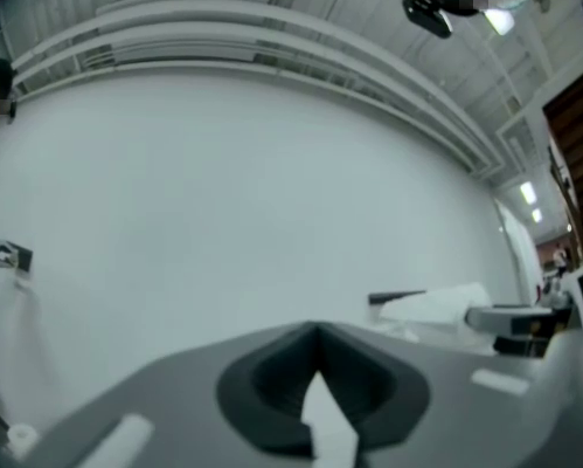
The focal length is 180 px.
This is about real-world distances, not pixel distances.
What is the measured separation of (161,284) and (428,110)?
2.099 metres

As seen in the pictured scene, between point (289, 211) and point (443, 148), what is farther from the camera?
point (443, 148)

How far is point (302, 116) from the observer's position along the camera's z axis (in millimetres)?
1028

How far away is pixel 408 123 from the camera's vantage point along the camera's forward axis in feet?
4.764

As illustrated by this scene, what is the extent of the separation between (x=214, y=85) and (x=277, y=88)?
0.452m

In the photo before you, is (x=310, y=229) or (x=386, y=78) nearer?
(x=310, y=229)

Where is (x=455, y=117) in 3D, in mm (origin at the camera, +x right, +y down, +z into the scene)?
(1541, -1157, 1083)

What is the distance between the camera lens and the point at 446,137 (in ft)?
4.454

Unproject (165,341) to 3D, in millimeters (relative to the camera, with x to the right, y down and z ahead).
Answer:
(-418, 340, 467)

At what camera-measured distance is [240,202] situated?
70.8 centimetres

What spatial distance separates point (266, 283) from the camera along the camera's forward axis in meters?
0.617

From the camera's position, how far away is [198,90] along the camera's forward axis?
91.9 centimetres

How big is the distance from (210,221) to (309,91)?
4.240 feet

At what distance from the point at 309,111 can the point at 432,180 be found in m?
1.156

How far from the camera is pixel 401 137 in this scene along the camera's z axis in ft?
4.240

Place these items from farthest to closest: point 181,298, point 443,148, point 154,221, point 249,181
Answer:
point 443,148, point 249,181, point 154,221, point 181,298

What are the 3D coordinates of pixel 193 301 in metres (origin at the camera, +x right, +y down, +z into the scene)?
(-0.330, 0.220, 0.538)

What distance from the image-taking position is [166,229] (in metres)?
0.598

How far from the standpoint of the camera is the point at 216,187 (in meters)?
0.708

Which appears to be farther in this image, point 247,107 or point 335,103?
point 335,103

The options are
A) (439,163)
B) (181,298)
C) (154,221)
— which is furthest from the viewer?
(439,163)

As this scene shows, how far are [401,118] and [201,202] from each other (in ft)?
6.515

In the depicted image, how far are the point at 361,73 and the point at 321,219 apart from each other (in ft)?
3.879
